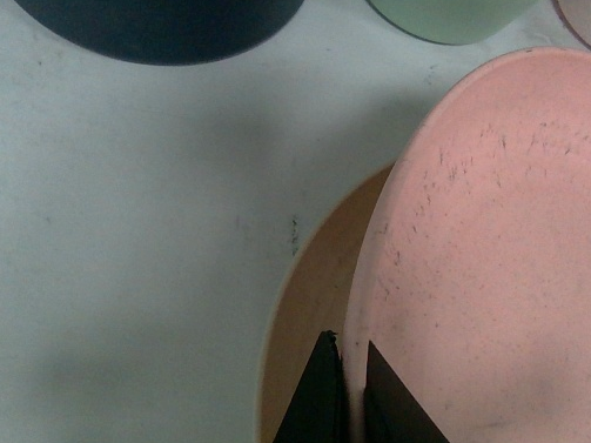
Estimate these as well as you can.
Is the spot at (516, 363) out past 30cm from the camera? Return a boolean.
False
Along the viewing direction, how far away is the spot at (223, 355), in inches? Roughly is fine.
That's 7in.
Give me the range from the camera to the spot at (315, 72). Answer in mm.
It's about 235mm away.
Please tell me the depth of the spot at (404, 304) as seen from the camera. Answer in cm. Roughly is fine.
13cm from the camera.
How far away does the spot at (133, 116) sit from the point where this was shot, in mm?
Around 205mm.
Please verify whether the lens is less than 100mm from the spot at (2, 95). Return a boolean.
False
